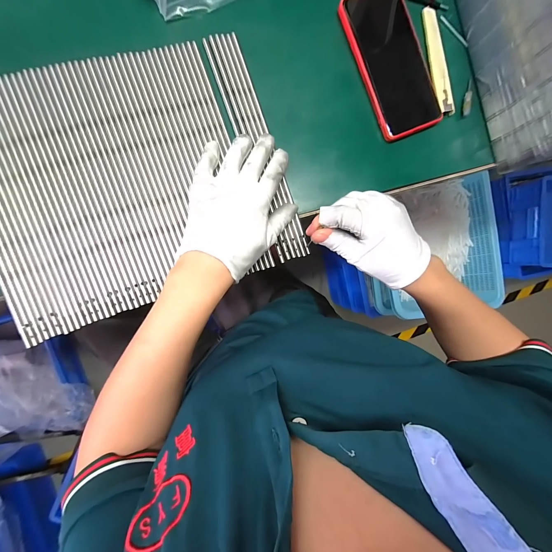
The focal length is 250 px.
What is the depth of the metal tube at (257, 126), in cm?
28.5
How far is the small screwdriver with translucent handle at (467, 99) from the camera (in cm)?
31.7
